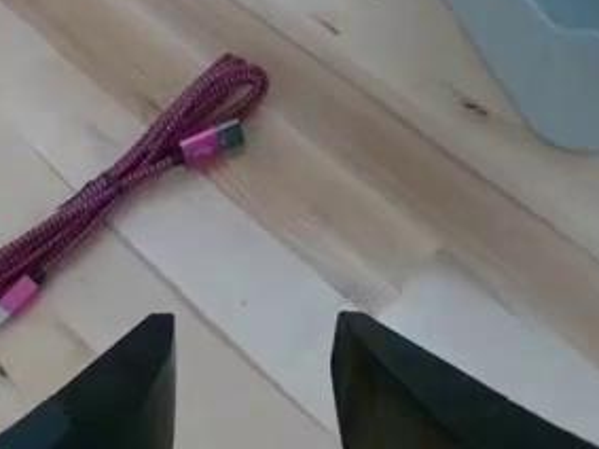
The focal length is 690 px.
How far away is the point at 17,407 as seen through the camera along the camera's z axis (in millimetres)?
270

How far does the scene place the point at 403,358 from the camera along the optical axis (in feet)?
0.292

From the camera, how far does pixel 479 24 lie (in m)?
0.314

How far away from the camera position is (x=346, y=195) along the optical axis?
0.304m

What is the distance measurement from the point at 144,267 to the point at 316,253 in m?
0.074

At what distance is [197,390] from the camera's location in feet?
0.898

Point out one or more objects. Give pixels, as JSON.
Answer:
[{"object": "maroon-red cable", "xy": [106, 189]}]

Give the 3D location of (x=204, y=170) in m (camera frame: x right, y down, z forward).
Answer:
(-0.044, -0.024, 0.307)

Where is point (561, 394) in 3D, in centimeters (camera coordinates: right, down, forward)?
(9.8, 6.5, 27.7)

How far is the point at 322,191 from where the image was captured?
30.4 cm

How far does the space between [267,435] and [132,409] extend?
0.685 feet

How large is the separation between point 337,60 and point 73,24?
134 millimetres

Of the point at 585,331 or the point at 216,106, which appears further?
the point at 216,106

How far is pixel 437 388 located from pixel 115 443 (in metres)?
0.037

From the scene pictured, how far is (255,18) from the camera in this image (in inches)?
13.21

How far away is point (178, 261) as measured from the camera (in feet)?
0.960
